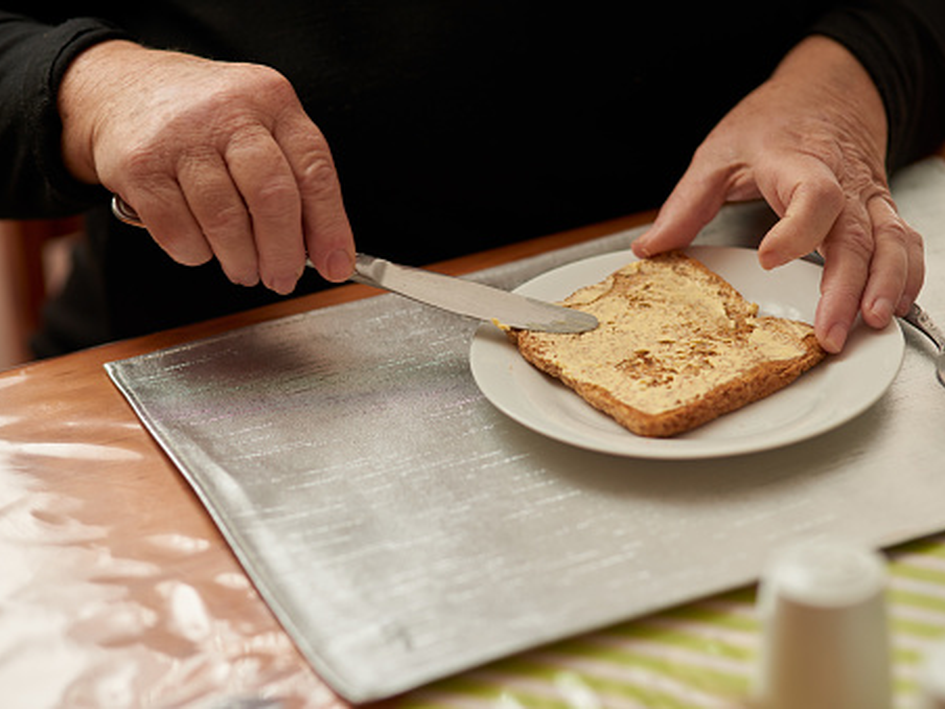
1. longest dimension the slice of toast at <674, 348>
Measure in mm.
135 mm
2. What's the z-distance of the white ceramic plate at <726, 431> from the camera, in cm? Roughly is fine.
69 cm
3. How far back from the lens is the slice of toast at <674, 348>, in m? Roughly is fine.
0.73 m
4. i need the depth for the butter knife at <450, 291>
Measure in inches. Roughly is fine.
30 in
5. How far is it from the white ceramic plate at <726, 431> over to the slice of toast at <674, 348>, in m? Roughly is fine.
0.06 m
